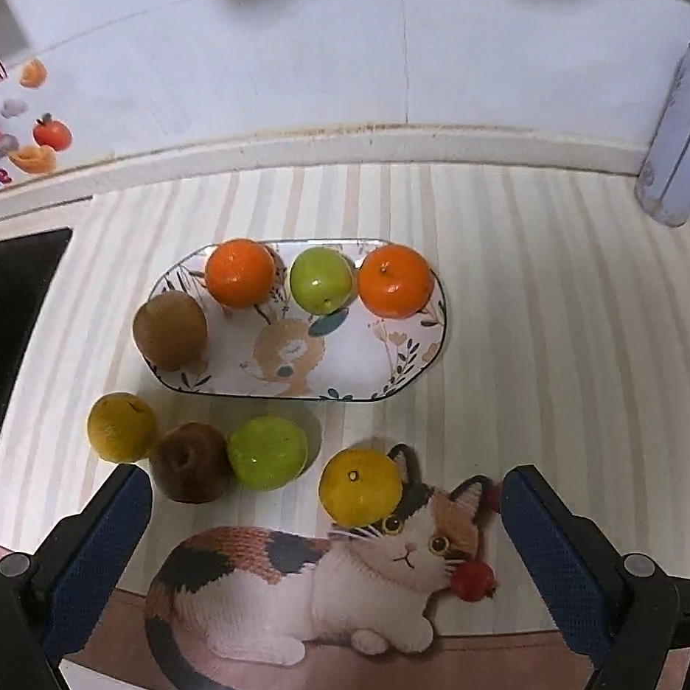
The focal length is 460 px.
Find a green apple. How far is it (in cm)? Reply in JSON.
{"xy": [322, 279], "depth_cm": 37.4}
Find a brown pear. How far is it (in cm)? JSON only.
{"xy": [169, 331], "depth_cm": 35.8}
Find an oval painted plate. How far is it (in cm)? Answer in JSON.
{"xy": [424, 351], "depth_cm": 36.5}
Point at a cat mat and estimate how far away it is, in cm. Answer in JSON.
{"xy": [364, 590], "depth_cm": 30.4}
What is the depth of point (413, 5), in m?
0.329
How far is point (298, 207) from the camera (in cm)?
48.6
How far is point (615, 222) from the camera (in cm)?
41.9
